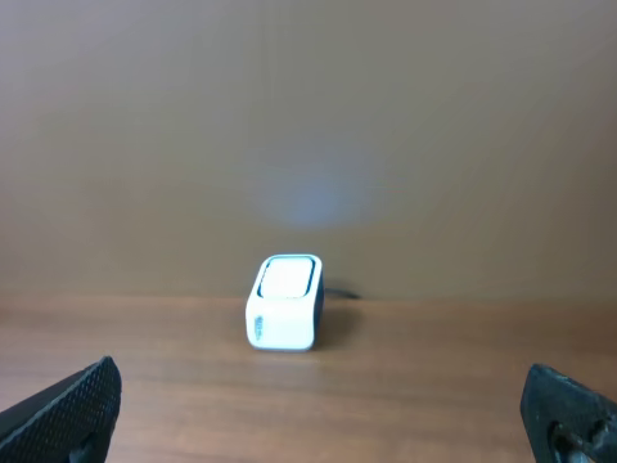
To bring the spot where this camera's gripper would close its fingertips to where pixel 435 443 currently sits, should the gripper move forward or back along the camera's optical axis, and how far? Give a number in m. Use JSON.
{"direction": "forward", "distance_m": 0.270}

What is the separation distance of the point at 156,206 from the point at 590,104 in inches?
25.47

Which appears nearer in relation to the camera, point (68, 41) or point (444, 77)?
point (444, 77)

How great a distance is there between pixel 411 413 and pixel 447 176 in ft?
1.054

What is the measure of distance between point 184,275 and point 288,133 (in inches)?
12.22

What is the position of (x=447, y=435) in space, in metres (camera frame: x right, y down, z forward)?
(0.126, 0.184, 0.371)

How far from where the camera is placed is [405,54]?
1.773 ft

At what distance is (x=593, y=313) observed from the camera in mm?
539

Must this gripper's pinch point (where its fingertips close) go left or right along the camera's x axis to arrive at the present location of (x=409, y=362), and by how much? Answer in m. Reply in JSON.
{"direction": "right", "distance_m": 0.115}

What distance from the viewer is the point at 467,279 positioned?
2.015 ft

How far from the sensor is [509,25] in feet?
1.645

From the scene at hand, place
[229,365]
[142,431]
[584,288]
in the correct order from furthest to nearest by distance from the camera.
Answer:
[584,288], [229,365], [142,431]

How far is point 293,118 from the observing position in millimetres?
602

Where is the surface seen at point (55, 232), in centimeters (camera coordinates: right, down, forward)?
(-45.6, 0.1, 76.3)

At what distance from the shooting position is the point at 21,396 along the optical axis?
0.500m

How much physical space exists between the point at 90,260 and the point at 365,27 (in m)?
0.610

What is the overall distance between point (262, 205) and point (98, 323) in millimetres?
322

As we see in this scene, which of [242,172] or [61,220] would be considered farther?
[61,220]

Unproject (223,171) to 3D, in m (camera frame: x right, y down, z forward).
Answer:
(-0.132, -0.093, 0.652)

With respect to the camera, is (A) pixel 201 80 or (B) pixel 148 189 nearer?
(A) pixel 201 80

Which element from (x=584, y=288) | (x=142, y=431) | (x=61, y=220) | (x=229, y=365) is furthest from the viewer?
(x=61, y=220)

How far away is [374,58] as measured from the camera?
55.1 centimetres

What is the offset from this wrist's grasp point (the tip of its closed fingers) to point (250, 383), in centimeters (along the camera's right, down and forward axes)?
(-6.9, 13.9, 38.1)

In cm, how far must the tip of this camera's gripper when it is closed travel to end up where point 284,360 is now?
43.8

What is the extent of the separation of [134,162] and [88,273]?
0.243 meters

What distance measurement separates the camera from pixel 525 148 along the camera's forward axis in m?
0.541

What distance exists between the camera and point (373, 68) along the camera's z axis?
55.5 centimetres
